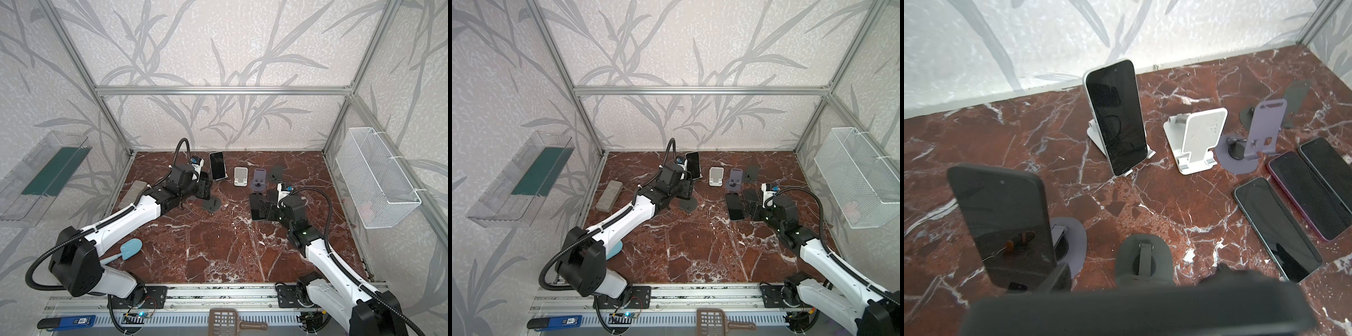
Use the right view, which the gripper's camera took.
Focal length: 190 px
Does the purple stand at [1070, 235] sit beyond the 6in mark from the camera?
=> yes
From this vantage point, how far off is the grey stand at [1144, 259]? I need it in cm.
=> ~25.6cm
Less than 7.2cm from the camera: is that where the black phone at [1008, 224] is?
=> no
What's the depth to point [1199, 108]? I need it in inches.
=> ~15.5in
